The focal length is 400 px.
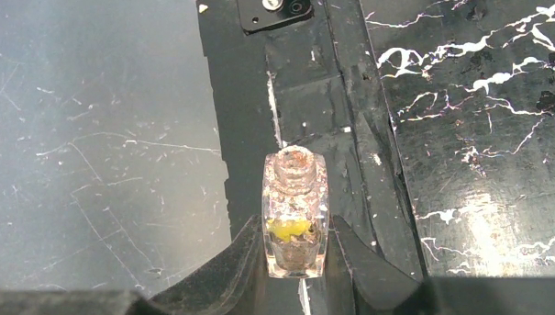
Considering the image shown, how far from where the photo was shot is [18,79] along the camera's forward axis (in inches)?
17.91

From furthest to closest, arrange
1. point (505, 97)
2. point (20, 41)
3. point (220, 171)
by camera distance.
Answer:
1. point (20, 41)
2. point (220, 171)
3. point (505, 97)

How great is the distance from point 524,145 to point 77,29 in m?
0.451

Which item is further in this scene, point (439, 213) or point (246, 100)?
point (246, 100)

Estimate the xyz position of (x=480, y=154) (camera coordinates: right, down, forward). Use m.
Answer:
(0.157, -0.002, 0.297)

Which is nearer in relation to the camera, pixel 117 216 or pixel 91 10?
pixel 117 216

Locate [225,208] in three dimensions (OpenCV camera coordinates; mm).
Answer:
(-45, 44, 348)

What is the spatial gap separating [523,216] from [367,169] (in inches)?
4.76

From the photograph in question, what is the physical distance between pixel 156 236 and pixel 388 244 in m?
0.203

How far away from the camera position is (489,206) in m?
0.286

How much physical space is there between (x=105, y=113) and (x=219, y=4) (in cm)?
15.7

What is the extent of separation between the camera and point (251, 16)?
0.381 m

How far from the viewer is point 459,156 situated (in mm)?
301

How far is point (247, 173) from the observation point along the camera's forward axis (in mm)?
349

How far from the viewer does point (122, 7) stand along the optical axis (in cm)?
43.5

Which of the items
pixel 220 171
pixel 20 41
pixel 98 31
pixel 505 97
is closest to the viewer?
pixel 505 97

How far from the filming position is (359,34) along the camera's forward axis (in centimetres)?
35.5

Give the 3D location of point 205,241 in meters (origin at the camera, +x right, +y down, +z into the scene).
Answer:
(-0.061, 0.073, 0.346)

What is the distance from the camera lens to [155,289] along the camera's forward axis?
350 millimetres

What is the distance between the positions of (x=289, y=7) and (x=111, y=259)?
28.3 centimetres

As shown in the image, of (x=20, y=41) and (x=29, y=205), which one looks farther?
(x=20, y=41)

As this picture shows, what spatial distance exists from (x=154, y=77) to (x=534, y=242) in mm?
360

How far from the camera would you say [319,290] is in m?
0.076
